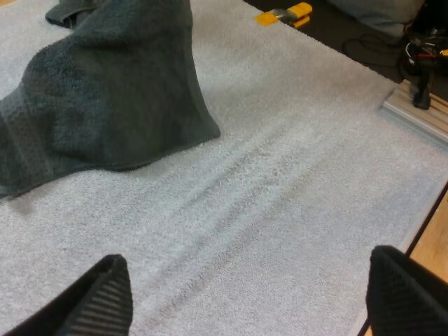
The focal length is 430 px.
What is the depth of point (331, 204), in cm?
48.2
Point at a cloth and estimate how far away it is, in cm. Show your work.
Pixel: (108, 98)
Edge pixels: (77, 29), (111, 168)
Apparent span = sqrt((111 - 77)**2 + (168 - 29)**2) = 143 px
True span ~ 14.4 cm
Distance from the camera = focal length * true span / apparent span = 430 * 14.4 / 143 = 43.3 cm
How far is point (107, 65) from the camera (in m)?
0.436
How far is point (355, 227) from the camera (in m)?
0.466
